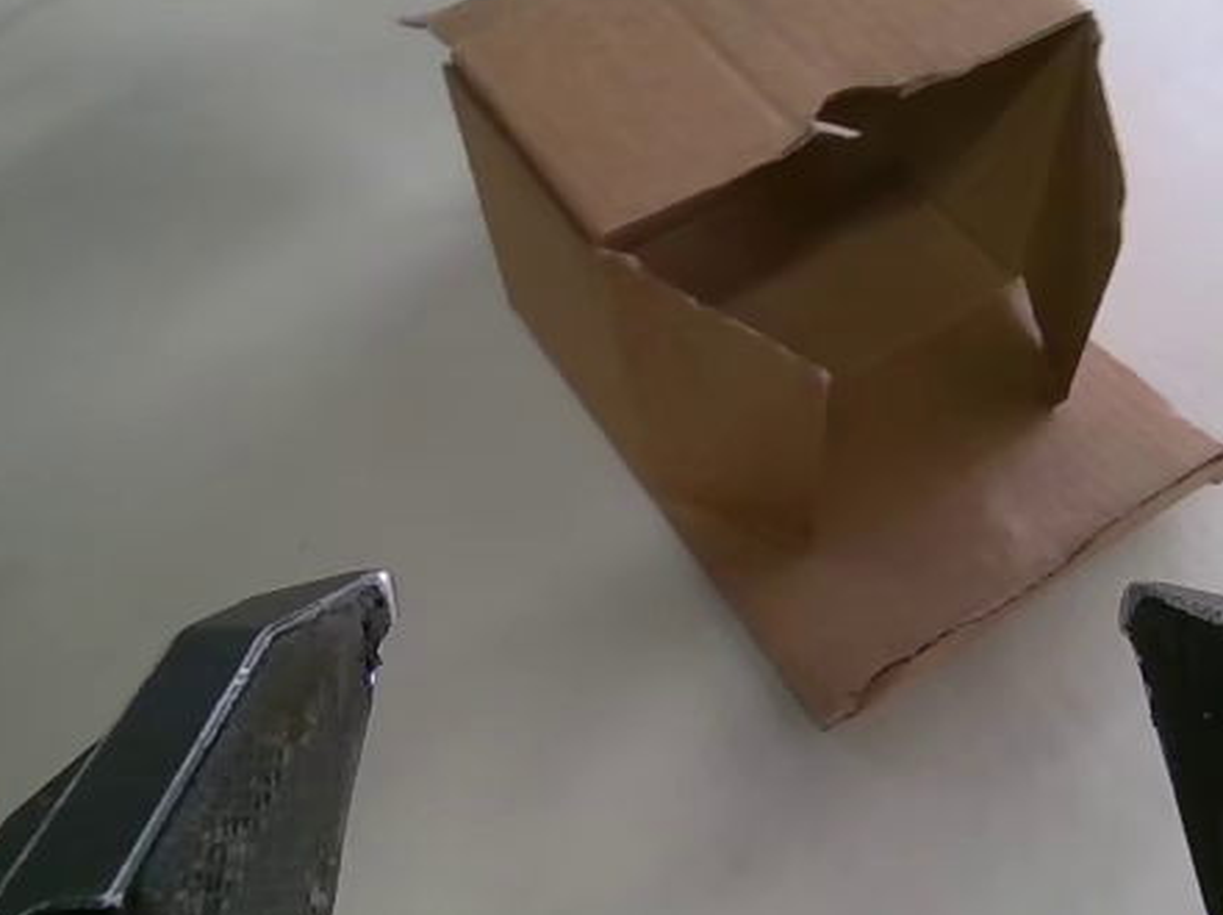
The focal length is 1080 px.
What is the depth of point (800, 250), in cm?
24.2
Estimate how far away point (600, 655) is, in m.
0.199
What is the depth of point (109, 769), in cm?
6.5
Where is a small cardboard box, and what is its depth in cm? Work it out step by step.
Pixel: (788, 131)
Endpoints: (585, 402), (1095, 78)
Apparent span = √((1095 - 585)² + (402 - 78)²) = 604 px
Real span ≈ 11.1 cm
Distance = focal length × real span / apparent span = 1080 × 11.1 / 604 = 19.8 cm
